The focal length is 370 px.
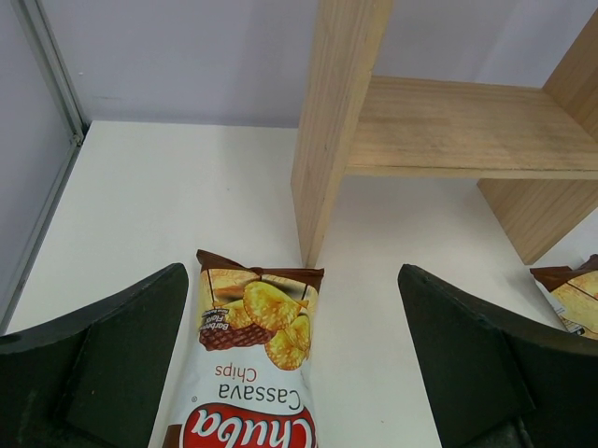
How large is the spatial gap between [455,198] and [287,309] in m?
0.447

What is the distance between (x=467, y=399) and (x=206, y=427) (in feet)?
1.029

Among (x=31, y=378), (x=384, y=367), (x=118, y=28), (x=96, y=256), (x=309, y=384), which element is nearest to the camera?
(x=31, y=378)

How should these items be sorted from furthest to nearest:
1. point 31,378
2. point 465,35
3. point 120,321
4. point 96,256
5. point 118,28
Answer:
point 465,35 → point 118,28 → point 96,256 → point 120,321 → point 31,378

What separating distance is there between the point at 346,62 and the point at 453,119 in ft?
0.709

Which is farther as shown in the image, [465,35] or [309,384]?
[465,35]

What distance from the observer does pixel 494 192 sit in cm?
68.8

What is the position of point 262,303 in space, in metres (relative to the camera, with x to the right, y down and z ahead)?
(-0.045, 0.089, 0.424)

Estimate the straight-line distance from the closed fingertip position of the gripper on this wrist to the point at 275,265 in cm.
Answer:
40.5

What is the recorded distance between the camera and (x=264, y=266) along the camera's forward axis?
0.549 meters

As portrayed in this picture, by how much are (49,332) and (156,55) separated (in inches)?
26.83

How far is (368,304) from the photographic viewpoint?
1.738 ft

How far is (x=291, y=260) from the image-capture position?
56.1 cm

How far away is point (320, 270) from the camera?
0.511 metres

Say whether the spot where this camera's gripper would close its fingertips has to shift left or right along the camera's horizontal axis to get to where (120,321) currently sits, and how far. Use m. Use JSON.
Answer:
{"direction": "left", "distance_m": 0.044}

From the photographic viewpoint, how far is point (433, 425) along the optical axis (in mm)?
435

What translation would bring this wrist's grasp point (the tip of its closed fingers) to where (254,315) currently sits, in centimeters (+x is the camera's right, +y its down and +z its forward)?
(-5.0, 8.1, 26.3)

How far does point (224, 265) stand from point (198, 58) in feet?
1.346

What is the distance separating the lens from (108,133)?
0.697 meters

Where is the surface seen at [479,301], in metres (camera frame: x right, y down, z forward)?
(0.051, 0.021, 0.104)

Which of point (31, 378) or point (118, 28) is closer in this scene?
point (31, 378)

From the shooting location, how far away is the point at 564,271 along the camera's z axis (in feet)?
1.796

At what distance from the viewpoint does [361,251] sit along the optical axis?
0.591 m

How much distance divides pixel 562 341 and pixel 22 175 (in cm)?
68.7

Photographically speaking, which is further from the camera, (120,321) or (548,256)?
(548,256)

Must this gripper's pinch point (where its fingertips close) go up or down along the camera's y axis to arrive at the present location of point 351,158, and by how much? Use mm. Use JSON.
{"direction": "up", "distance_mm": 95}

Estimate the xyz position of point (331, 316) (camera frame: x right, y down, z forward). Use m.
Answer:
(0.043, 0.125, 0.510)
